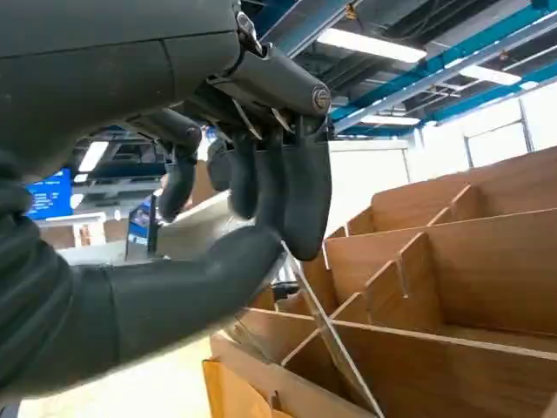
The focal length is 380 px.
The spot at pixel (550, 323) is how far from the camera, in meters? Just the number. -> 0.151
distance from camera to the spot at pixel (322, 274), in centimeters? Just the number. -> 28.1
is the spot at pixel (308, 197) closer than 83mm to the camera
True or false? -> false
